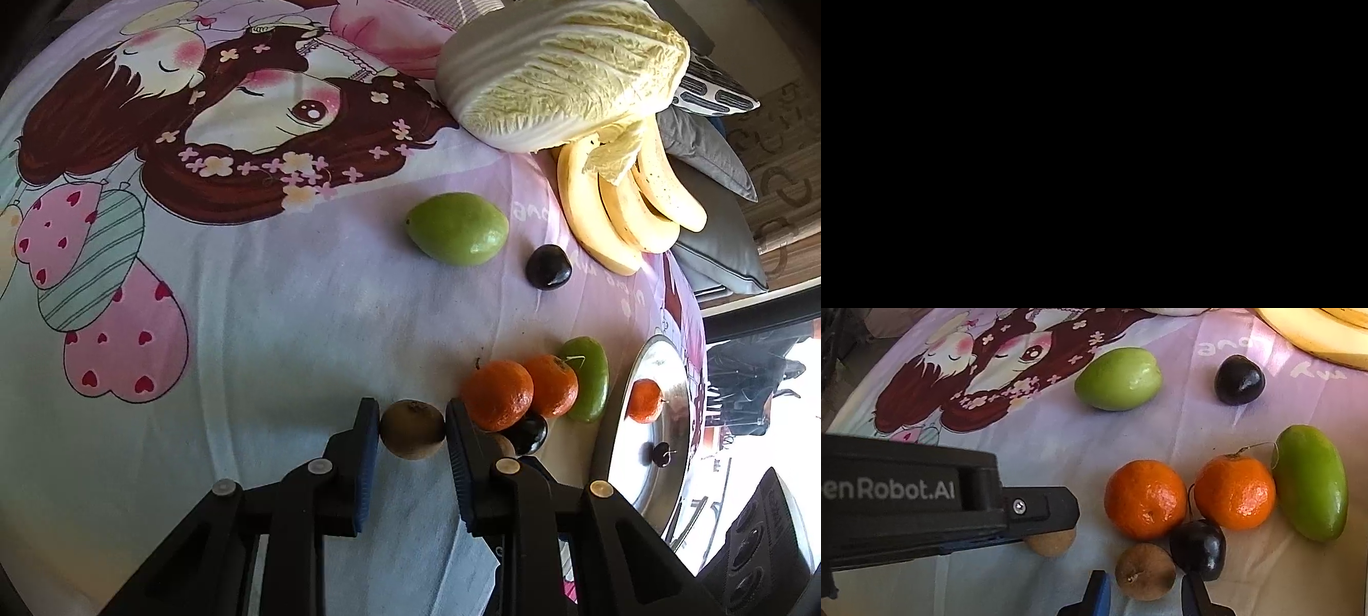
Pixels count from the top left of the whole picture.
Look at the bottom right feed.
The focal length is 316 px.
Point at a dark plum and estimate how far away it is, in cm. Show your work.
Location: (1199, 549)
Edge pixels: (1168, 534), (1225, 558)
Size in the image = sqrt((1225 - 1168)**2 + (558 - 534)**2) = 62 px
Real size ~ 2.6 cm
Distance from the camera = focal length * real size / size in the image = 316 * 2.6 / 62 = 13.3 cm
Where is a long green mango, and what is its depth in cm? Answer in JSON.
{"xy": [1311, 483], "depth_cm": 12.1}
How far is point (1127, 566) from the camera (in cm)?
12.6
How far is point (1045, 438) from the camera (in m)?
0.193
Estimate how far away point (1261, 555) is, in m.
0.136
